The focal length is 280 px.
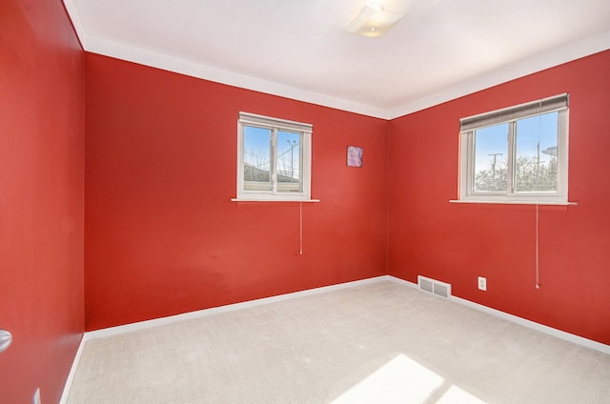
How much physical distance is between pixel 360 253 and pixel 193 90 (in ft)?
9.30

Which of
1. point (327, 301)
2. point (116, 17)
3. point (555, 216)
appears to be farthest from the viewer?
point (327, 301)

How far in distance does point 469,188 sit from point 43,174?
12.1ft

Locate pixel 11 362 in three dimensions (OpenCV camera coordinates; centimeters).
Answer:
(-106, 58, 102)

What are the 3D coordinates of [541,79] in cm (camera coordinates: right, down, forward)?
(214, -111, 256)

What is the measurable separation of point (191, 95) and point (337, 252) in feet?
8.13

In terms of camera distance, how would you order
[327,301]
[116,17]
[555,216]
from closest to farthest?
[116,17] → [555,216] → [327,301]

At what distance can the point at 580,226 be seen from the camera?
2326mm

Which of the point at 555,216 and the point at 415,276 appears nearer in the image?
the point at 555,216

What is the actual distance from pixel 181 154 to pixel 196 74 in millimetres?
794

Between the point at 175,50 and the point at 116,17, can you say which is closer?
the point at 116,17

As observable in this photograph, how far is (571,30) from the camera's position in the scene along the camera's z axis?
2131mm

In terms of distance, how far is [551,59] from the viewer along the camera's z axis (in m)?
2.47

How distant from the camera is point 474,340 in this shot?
7.74 ft

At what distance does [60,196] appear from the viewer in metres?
1.68

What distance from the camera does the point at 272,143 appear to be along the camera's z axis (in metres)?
3.27

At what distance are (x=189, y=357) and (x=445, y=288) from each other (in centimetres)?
282

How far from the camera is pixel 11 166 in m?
1.06

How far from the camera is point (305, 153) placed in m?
3.49

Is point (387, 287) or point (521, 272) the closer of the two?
point (521, 272)

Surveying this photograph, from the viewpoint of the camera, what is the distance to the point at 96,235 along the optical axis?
2.34 meters

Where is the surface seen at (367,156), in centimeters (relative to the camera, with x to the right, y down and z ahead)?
(87, -63, 394)

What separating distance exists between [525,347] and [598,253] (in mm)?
935
